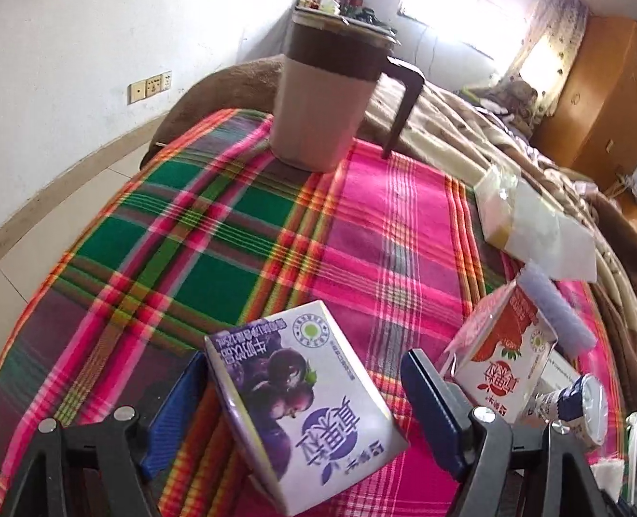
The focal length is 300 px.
Query: How far away from the viewer does the plaid cloth at (211, 241) sit? In inches, please.
Result: 6.7
Query: In this photo, does the spot at (380, 460) lie less than 2 inches from the point the shot was taken from? Write 1 for yes and 0 for no.
Result: 0
Query: From where this photo was taken, how far away is the pink mug at (322, 96)? In inches, please.
Result: 8.1
Query: Give the depth of the purple milk carton at (303, 400) relative to the camera. In inches, please.
Result: 3.6
Query: What's the camera's distance to the spot at (434, 412)? In inches, please.
Result: 3.1
Query: Tell me the distance from the camera to the spot at (163, 401). In inches, please.
Result: 2.8
